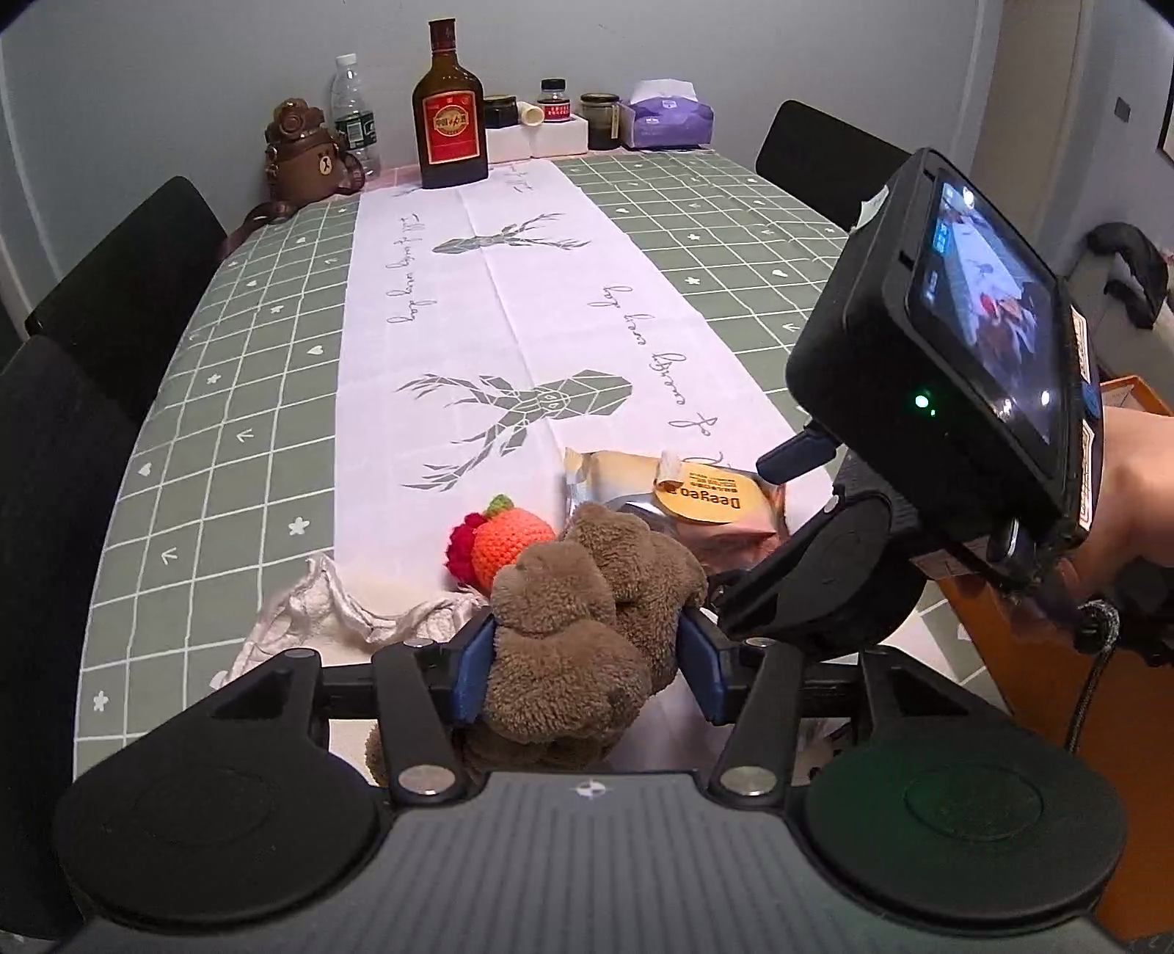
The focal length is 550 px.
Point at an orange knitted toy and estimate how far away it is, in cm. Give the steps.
Position in the image: (491, 538)
Endpoints: (453, 574), (529, 512)
Size in the image = sqrt((529 - 453)**2 + (574 - 512)**2) = 98 px
True size ~ 4.7 cm
Distance from the camera = focal length * true size / size in the image = 550 * 4.7 / 98 = 26.4 cm
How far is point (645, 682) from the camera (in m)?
0.127
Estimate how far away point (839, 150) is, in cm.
62.5
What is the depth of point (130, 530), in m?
0.284
